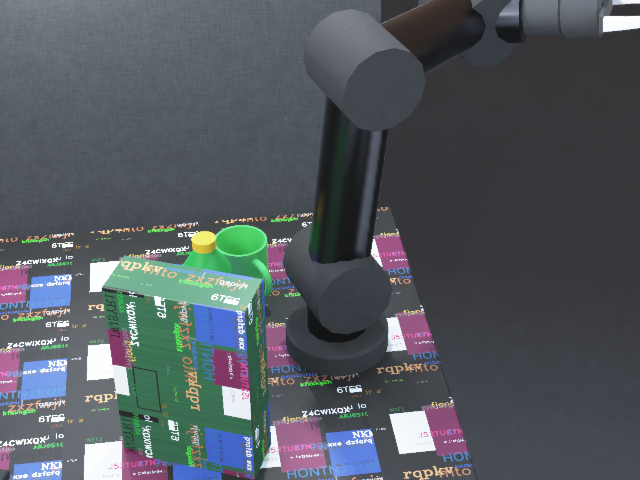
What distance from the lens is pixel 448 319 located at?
2.80 m

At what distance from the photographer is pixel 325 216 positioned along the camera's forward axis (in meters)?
1.48

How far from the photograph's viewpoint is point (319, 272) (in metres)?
1.51

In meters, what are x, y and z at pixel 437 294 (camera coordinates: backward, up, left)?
(-2.879, -0.126, -0.271)

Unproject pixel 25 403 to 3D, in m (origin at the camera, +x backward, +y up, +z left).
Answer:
(-1.538, -0.201, 0.363)

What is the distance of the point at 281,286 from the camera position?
1.73 metres

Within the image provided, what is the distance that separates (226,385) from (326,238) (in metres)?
0.24

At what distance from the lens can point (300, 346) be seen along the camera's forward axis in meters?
1.57

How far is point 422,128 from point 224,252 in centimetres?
191.0

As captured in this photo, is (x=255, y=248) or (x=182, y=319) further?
(x=255, y=248)

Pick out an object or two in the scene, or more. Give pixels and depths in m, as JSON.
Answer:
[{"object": "box", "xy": [190, 364], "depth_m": 1.353}]

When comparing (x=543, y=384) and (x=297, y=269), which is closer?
(x=297, y=269)

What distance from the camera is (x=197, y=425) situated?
140.4 cm

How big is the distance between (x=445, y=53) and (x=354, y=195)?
0.21 m

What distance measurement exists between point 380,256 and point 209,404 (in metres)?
0.48

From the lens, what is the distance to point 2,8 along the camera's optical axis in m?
1.80

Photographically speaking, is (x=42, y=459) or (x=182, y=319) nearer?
(x=182, y=319)

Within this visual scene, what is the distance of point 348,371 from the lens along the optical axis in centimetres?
156.5
